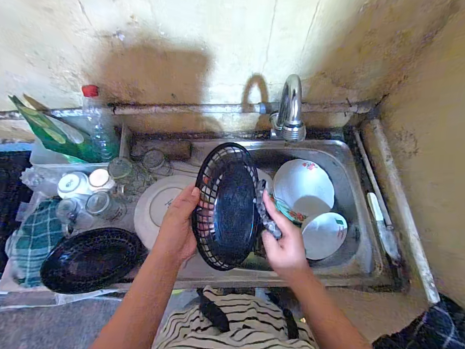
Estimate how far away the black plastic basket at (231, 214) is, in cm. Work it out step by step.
Edge pixels: (220, 144), (230, 270)
Actual size parallel to the image plane ≈ 21.5 cm
Size in the image = √((230 − 220)² + (270 − 144)²) = 126 px
Focal length ≈ 220 px
Depth = focal length × actual size / size in the image = 220 × 21.5 / 126 = 37.5 cm
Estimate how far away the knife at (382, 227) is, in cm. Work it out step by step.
Edge pixels: (373, 192), (395, 262)
Actual size parallel to the image plane ≈ 19.4 cm
Size in the image = √((395 − 373)² + (262 − 192)²) = 73 px
Depth = focal length × actual size / size in the image = 220 × 19.4 / 73 = 58.5 cm
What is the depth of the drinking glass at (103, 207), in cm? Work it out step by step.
Edge pixels: (85, 206), (126, 206)
Actual size parallel to the image plane ≈ 10.9 cm
Size in the image = 126 − 85 = 41 px
Depth = focal length × actual size / size in the image = 220 × 10.9 / 41 = 58.5 cm
